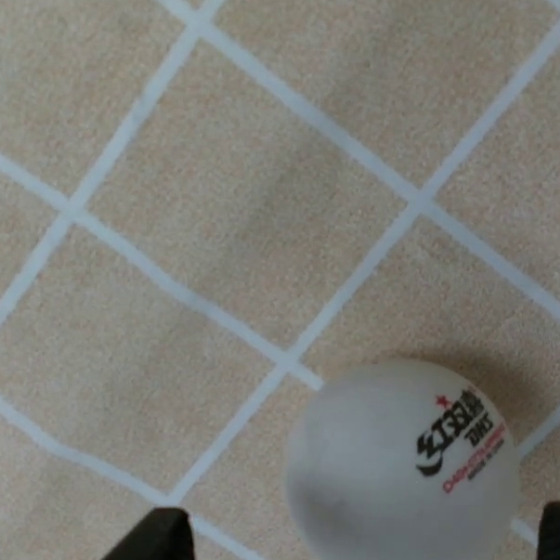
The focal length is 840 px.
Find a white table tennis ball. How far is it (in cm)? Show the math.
Position in the image: (399, 486)
Edge pixels: (285, 477), (517, 477)
Size in the image = 517 - 285 = 232 px
Actual size: about 4.0 cm
Depth = focal length * actual size / size in the image = 840 * 4.0 / 232 = 14.5 cm
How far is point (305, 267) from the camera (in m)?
0.160
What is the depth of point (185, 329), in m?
0.164
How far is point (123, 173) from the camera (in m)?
0.153
